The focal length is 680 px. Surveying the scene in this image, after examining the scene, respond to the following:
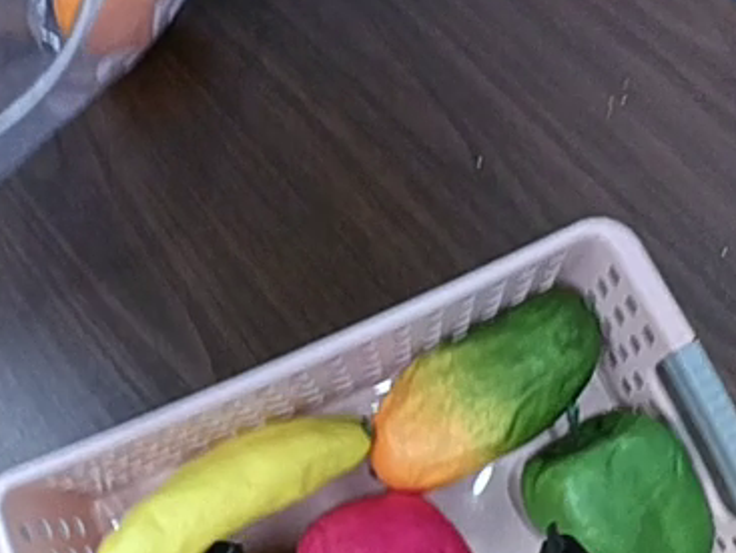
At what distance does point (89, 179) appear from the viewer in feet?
1.253

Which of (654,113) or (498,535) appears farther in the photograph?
(654,113)

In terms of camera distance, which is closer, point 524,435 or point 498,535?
point 524,435

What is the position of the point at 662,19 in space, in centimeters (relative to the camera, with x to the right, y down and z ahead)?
(19.6, -16.7, 39.9)

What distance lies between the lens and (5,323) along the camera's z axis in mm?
357

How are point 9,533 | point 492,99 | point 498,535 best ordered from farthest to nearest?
point 492,99 > point 498,535 > point 9,533

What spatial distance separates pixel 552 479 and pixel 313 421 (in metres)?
0.100

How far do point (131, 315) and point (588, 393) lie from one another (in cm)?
24.3

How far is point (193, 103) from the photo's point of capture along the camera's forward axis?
39.4 cm

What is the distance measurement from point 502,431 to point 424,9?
10.62 inches

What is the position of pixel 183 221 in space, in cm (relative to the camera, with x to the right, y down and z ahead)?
(-10.3, -3.0, 37.0)

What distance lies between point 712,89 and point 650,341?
208mm

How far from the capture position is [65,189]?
14.98 inches

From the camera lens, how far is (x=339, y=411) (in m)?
0.323

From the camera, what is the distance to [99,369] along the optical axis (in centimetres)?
34.6

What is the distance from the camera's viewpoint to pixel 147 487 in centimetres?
31.7

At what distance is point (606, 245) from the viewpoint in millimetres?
268

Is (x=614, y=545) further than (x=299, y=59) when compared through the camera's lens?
No

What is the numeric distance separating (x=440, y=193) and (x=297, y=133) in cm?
8.9

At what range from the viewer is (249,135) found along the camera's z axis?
385mm

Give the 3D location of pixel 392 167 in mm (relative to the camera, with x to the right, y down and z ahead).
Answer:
(13, -60, 373)

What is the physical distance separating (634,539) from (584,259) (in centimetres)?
12.1

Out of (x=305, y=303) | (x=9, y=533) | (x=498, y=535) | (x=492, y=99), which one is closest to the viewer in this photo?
(x=9, y=533)
